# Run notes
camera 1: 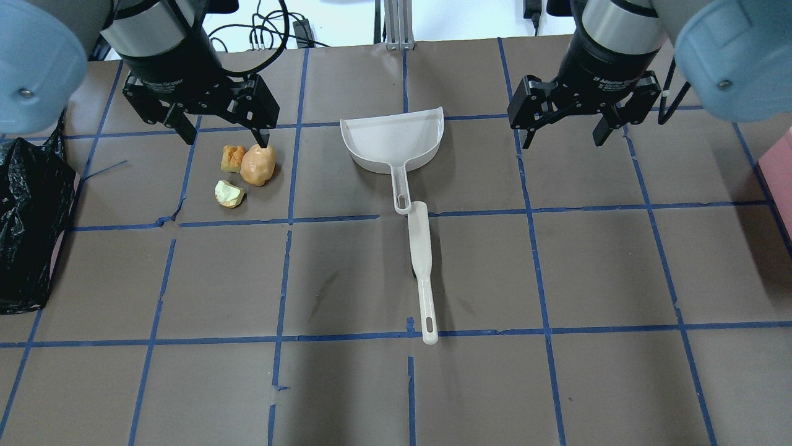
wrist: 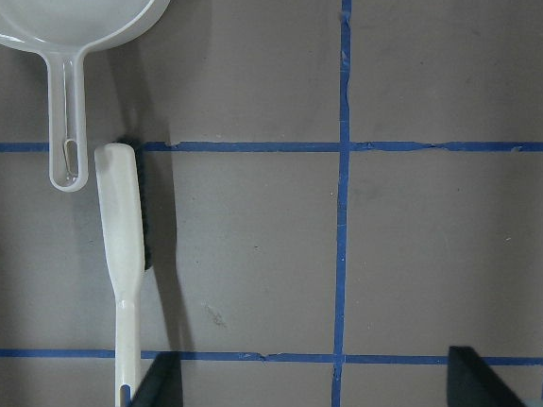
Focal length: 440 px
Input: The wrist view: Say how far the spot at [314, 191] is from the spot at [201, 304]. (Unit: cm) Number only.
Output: 18.2
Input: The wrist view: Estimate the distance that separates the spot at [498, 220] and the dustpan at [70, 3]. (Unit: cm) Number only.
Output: 50.6
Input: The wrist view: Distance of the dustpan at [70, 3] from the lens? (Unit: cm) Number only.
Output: 45.5
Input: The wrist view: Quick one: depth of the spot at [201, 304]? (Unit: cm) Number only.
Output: 50.2
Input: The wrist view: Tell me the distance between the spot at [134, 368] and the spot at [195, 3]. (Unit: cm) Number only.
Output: 37.3
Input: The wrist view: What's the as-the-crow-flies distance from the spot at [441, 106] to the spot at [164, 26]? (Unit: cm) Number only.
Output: 29.9
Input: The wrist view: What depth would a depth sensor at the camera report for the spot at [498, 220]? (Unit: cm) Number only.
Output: 47.0
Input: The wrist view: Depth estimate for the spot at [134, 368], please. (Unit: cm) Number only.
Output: 43.7
